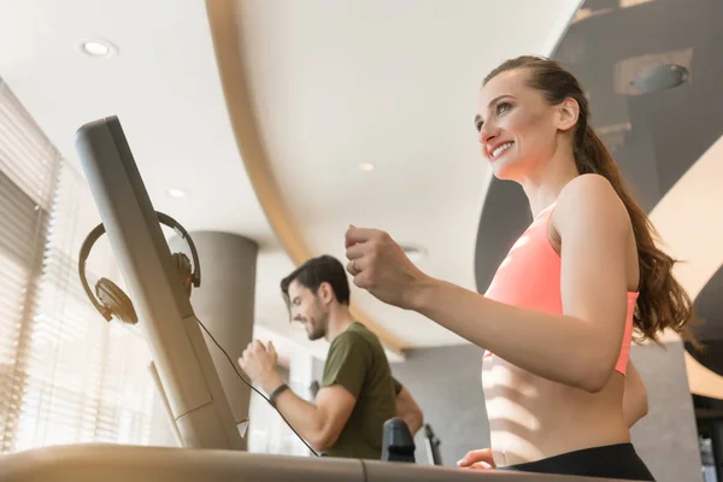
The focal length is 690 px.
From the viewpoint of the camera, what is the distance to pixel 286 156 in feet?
11.9

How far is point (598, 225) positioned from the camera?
0.68 meters

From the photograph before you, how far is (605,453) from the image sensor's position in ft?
2.25

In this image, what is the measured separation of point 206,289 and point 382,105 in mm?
1749

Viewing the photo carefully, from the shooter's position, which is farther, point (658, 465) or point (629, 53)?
point (658, 465)

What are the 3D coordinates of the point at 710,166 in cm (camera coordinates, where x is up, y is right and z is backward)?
(31, 147, -291)

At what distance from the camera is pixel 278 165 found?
374cm

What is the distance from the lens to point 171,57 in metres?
2.61

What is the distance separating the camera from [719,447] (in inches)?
141

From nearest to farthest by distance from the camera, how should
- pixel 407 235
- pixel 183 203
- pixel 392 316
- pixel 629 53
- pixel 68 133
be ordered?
pixel 629 53 → pixel 68 133 → pixel 183 203 → pixel 407 235 → pixel 392 316

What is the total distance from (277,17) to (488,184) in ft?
5.48

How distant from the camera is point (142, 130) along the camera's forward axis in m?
3.14

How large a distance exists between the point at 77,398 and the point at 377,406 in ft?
7.52

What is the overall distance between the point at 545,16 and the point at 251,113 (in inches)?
54.9

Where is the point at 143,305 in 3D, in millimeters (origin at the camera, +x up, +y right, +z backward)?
(-54, -182, -581)

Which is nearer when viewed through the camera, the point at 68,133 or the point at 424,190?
the point at 68,133

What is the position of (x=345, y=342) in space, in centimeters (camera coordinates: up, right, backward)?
(-24, -4, -163)

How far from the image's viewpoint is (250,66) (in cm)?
289

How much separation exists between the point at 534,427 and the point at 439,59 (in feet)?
7.52

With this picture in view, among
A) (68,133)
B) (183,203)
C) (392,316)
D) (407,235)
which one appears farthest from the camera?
(392,316)

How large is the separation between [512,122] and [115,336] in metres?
3.49

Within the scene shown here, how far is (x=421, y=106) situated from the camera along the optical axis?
3.16 m
